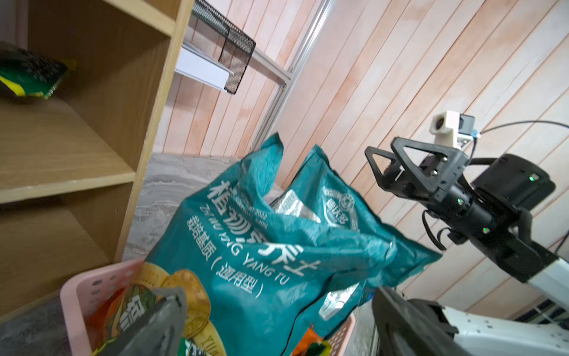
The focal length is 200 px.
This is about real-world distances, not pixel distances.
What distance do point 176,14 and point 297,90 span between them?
740 millimetres

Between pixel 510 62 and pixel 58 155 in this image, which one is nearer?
pixel 58 155

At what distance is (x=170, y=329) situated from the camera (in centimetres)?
8.4

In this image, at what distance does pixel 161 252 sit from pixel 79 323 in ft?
0.28

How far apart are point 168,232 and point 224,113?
0.59 m

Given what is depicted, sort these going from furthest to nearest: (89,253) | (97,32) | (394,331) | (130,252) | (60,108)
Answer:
(130,252)
(89,253)
(60,108)
(97,32)
(394,331)

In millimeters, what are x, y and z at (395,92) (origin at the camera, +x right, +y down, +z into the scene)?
(401, -291, 690)

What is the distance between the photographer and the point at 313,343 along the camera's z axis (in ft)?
0.79

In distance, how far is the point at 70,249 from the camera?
0.880 ft

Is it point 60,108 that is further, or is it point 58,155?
point 60,108

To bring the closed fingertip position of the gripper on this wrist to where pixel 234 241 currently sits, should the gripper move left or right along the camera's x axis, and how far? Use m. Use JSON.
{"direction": "left", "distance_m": 0.038}

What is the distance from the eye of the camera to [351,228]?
0.29 m

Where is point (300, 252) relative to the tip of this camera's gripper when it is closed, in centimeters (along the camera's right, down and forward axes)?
(1.7, 0.3, 6.7)

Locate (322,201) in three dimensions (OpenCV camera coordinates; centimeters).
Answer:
(6.5, 2.8, 30.3)

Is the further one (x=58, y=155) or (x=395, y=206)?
(x=395, y=206)

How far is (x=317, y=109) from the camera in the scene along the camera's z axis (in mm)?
821

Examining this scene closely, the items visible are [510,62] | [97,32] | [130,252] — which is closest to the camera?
[97,32]

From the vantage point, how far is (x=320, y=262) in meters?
0.17

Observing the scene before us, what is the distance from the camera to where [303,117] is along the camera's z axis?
85.0cm

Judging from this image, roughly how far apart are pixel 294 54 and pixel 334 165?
17.77 inches

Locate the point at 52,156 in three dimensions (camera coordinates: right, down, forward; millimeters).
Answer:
(-212, -23, 187)

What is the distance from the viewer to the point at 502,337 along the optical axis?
1.165 ft

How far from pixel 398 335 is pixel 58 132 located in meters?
0.33

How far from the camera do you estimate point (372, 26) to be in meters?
0.70

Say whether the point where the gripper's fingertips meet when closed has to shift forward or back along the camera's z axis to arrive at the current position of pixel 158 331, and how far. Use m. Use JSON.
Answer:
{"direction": "back", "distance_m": 0.019}

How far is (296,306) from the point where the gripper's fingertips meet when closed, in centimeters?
11.4
